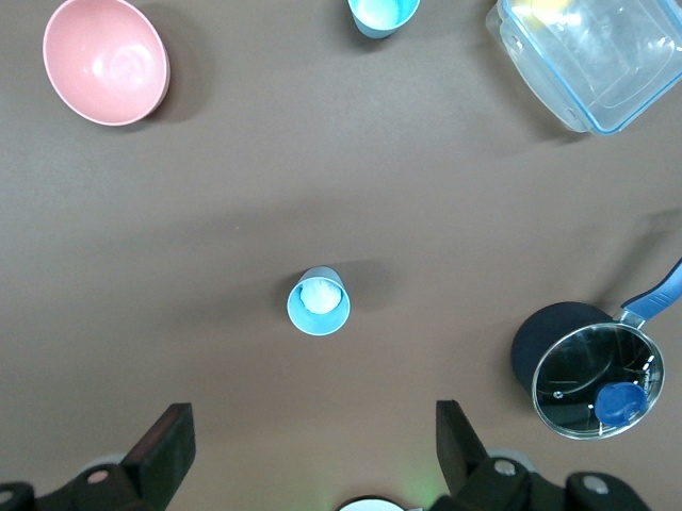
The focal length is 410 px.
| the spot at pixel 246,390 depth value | 62.6 centimetres |
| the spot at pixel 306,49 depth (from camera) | 50.3 centimetres |
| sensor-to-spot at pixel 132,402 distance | 63.1 centimetres |
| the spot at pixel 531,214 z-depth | 55.7 centimetres |
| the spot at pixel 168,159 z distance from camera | 53.6 centimetres |
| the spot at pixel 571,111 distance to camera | 46.6 centimetres |
